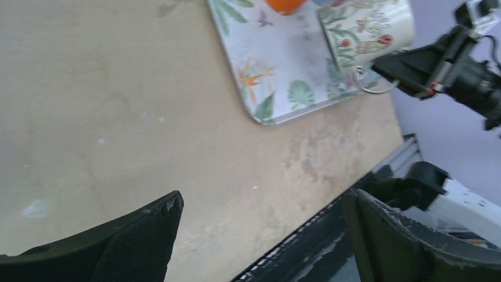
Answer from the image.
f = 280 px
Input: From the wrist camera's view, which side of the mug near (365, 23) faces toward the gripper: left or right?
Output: left
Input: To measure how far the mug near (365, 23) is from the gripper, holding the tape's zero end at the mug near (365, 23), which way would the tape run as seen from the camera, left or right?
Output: left
